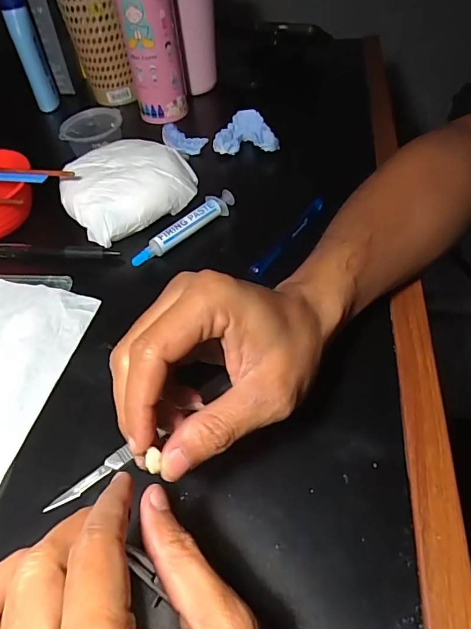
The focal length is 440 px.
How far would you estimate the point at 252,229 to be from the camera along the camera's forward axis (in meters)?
0.90

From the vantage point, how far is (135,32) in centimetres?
46.4

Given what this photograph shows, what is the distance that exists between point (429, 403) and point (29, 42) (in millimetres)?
609

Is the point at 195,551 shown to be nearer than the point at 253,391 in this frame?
Yes

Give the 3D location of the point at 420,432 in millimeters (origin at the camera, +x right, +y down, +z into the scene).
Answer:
(108, 69, 267)

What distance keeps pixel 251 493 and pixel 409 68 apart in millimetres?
904

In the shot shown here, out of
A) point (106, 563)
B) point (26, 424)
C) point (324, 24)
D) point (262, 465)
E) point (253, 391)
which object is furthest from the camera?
point (324, 24)

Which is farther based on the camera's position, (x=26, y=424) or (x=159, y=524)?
(x=26, y=424)

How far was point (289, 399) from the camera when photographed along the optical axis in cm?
21.8

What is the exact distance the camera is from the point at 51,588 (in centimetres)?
15.4

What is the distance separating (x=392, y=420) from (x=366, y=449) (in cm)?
2.5

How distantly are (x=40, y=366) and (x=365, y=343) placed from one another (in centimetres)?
23.1

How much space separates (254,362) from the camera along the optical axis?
223 millimetres

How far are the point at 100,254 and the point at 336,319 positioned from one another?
0.22 metres

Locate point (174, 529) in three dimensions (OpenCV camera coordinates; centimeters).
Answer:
(-2.6, 8.8, 18.6)

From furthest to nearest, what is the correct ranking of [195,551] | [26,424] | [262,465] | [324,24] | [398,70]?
[324,24]
[398,70]
[26,424]
[262,465]
[195,551]

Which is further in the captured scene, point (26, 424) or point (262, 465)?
point (26, 424)

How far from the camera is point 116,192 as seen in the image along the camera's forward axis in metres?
0.39

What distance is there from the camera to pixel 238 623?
163mm

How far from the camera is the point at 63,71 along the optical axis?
600 mm

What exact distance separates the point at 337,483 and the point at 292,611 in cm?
6.6

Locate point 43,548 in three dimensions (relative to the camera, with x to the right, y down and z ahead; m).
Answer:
(-0.071, 0.085, 0.163)

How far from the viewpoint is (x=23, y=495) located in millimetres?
262
